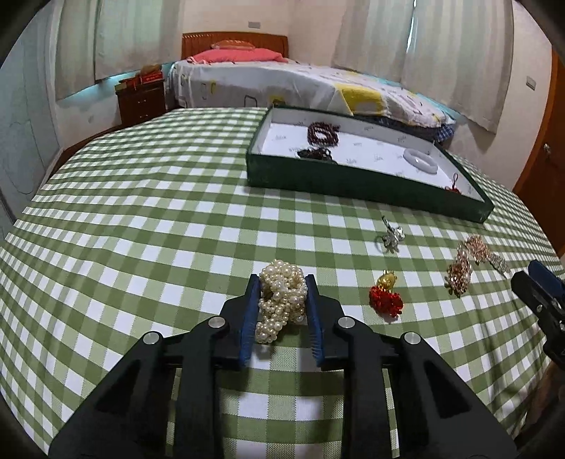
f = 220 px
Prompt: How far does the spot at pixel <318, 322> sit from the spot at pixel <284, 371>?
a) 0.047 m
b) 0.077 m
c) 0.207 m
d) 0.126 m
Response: a

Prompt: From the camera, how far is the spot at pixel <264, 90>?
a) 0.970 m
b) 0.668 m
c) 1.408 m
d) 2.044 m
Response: b

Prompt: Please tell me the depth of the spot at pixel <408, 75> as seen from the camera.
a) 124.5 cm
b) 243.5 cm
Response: a

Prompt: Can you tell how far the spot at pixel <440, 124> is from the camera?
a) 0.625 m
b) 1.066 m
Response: b

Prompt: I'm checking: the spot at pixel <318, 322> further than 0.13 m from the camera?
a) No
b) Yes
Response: a

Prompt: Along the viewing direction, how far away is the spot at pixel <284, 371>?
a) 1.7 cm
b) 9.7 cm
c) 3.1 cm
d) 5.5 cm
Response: b

